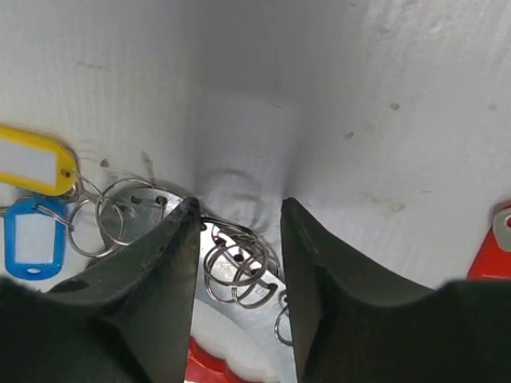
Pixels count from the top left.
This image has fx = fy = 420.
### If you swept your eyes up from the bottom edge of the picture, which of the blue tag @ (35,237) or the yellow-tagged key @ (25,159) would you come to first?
the blue tag

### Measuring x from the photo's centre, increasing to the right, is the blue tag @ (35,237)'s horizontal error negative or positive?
negative

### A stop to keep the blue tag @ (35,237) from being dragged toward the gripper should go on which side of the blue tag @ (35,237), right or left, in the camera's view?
right

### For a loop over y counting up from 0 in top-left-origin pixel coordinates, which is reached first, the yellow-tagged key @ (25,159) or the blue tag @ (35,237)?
the yellow-tagged key

